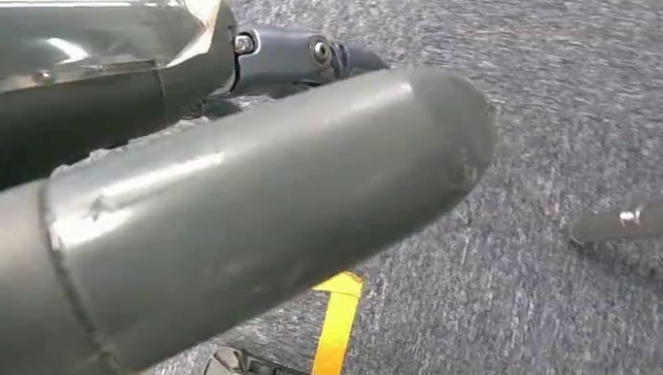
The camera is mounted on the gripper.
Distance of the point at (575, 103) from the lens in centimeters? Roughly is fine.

41 centimeters

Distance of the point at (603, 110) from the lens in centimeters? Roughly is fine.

41 centimeters

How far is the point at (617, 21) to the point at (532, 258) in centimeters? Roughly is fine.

24 centimeters

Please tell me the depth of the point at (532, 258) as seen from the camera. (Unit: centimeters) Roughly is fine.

40 centimeters

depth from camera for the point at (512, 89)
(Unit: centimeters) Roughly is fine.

41 centimeters

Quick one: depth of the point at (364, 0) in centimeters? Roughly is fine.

42 centimeters

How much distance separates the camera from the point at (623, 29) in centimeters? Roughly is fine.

41 centimeters

